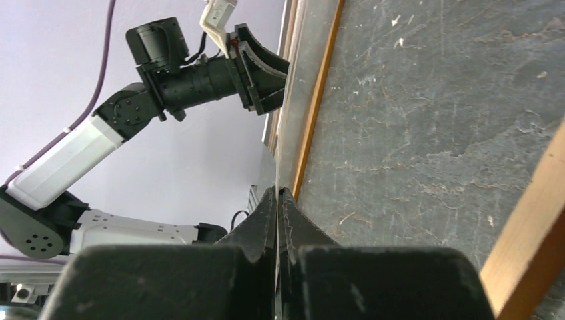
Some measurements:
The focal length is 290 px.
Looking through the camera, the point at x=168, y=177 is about eighty-two centimetres away.
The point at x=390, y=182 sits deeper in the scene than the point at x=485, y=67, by seven centimetres.
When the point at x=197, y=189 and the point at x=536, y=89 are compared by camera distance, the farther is the point at x=197, y=189.
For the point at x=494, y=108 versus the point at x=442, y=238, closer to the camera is the point at x=494, y=108.
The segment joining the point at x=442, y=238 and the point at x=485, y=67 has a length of ten centimetres.
